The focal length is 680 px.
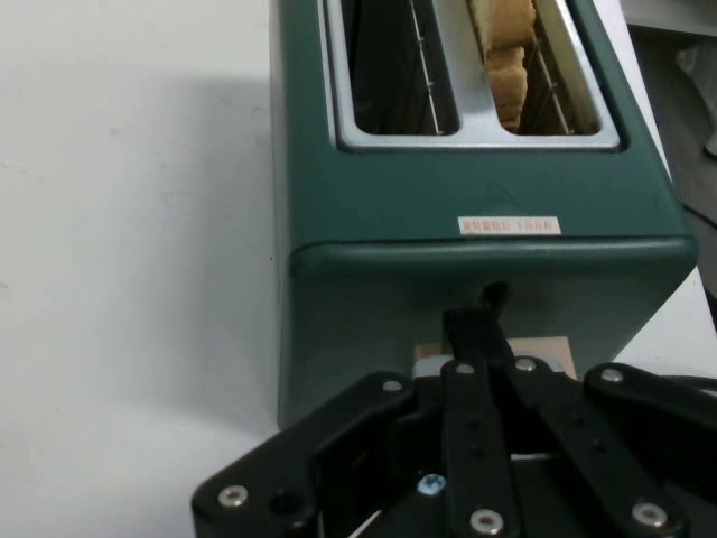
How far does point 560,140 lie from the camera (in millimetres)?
227

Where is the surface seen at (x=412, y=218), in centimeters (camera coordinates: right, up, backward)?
(1.6, 1.5, -20.3)

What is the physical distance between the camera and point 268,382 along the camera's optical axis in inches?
13.81

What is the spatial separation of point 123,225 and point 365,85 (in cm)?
16.1

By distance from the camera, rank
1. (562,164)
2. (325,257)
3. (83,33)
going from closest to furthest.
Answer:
(325,257) < (562,164) < (83,33)

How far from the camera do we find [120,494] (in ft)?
1.03

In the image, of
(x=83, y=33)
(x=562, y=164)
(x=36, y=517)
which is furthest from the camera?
(x=83, y=33)

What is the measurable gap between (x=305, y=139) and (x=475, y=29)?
0.08m

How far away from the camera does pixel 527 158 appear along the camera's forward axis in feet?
0.72

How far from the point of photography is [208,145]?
1.422 ft

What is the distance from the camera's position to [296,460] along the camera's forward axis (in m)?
0.12

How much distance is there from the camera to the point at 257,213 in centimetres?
40.9

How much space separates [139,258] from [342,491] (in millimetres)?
283

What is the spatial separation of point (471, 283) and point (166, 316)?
21.2cm

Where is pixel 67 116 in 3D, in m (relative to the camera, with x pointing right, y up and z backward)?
(-0.185, 0.097, -0.434)

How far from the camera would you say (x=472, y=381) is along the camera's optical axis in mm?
141

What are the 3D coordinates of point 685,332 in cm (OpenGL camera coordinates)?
(18.9, -3.7, -39.6)

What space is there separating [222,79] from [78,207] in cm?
13.6

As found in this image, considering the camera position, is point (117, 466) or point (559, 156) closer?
point (559, 156)

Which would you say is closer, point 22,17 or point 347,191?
point 347,191

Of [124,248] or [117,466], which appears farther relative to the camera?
[124,248]

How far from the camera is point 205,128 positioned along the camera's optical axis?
1.448 ft

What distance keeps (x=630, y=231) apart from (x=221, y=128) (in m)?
0.30
